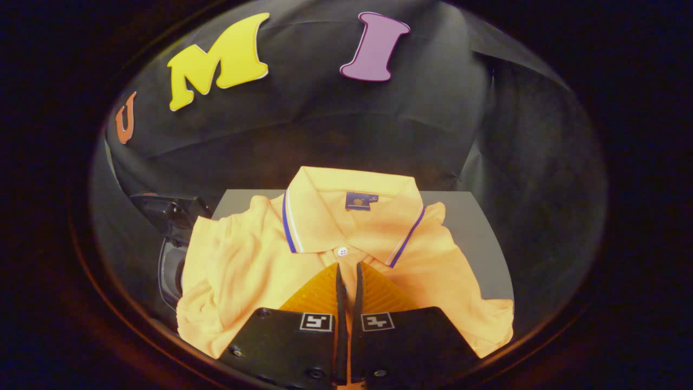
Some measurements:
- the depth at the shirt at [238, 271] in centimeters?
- 11.6 centimetres
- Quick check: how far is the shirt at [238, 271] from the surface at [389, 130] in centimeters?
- 55.6 centimetres
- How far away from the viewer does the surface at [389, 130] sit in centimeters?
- 51.3 centimetres
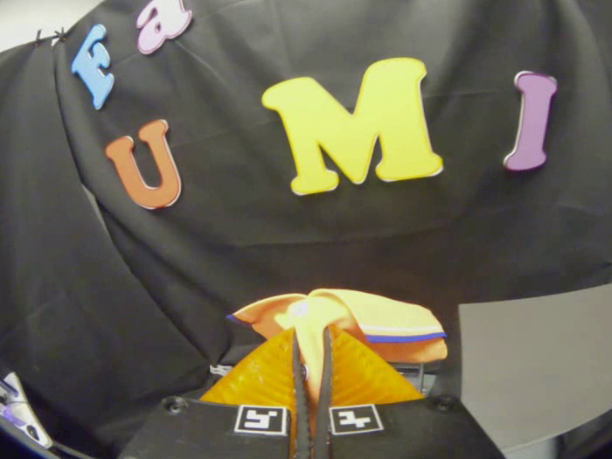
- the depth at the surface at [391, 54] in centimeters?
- 46.5 centimetres
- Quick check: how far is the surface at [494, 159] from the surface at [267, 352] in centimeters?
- 68.3 centimetres
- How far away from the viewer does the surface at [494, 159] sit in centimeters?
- 54.3 centimetres
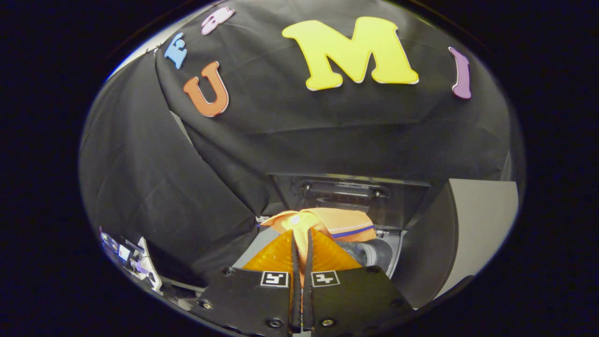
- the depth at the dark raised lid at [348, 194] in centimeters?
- 29.0 centimetres
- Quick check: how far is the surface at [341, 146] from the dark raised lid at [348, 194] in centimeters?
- 35.1 centimetres
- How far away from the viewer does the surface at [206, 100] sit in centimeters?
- 56.7 centimetres
